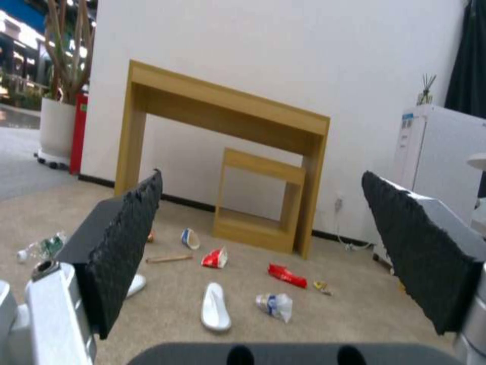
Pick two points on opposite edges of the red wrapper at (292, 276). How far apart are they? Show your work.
True size ~ 21.2 cm
Endpoints: (268, 268), (307, 282)
Apparent size = sqrt((307 - 268)**2 + (282 - 268)**2) = 41 px
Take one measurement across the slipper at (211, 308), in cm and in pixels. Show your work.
True size ~ 9.4 cm
Endpoints: (201, 311), (225, 305)
Apparent size = sqrt((225 - 201)**2 + (311 - 305)**2) = 25 px
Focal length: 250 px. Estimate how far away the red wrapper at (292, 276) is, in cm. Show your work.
Distance from the camera = focal length * true size / apparent size = 250 * 21.2 / 41 = 129.3 cm
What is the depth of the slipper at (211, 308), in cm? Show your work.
Distance from the camera = focal length * true size / apparent size = 250 * 9.4 / 25 = 94.0 cm
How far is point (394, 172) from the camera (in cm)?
199.3
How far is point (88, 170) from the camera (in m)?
2.116
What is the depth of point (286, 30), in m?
2.182
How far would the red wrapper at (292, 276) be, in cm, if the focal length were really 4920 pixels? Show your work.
Distance from the camera = focal length * true size / apparent size = 4920 * 21.2 / 41 = 2544.0 cm
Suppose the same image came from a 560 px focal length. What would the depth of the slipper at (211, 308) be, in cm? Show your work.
Distance from the camera = focal length * true size / apparent size = 560 * 9.4 / 25 = 210.6 cm
